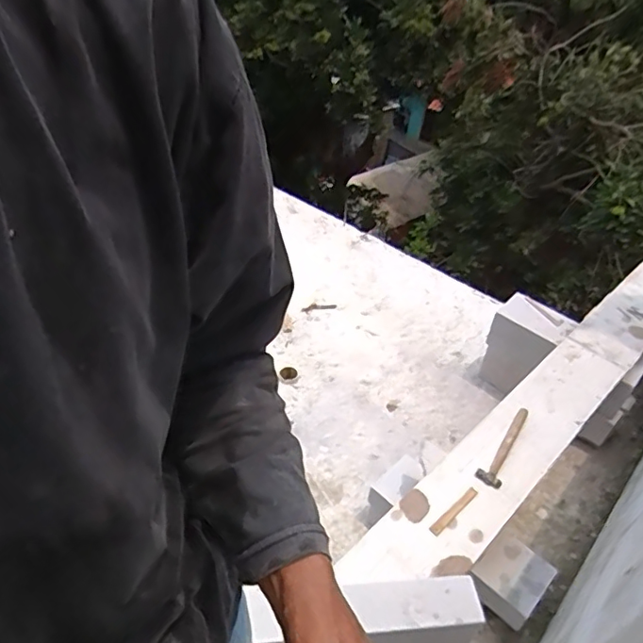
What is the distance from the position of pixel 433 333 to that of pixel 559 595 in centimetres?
126.4

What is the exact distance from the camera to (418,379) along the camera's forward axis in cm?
249.2

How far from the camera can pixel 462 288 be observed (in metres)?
2.884

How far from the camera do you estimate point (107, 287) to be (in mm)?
224

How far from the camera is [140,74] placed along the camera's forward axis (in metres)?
0.208

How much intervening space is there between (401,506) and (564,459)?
3.273 feet

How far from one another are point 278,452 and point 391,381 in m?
2.147

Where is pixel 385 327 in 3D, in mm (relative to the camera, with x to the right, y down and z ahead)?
(316, 31, 2690)

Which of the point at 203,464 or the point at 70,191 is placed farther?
the point at 203,464

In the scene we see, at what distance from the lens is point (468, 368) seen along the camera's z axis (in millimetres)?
2532

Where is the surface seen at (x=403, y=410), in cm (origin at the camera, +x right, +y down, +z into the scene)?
(35.3, 38.6, 234.2)

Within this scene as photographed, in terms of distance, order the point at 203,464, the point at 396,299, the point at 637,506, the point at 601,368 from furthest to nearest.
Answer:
the point at 396,299, the point at 601,368, the point at 637,506, the point at 203,464

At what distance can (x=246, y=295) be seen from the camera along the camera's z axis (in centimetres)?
34.6

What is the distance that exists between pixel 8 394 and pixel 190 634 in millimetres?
277

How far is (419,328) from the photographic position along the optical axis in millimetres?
2704

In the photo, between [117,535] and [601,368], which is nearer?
[117,535]

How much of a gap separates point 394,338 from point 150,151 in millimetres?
2475

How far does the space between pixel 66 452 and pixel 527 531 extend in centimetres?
202.6

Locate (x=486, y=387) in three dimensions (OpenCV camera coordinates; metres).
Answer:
(0.753, 0.298, 2.459)

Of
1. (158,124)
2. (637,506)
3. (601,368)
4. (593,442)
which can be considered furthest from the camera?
(593,442)

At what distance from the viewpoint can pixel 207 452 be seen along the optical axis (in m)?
0.365

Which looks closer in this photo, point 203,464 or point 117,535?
point 117,535

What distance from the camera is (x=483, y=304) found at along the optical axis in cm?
279.6
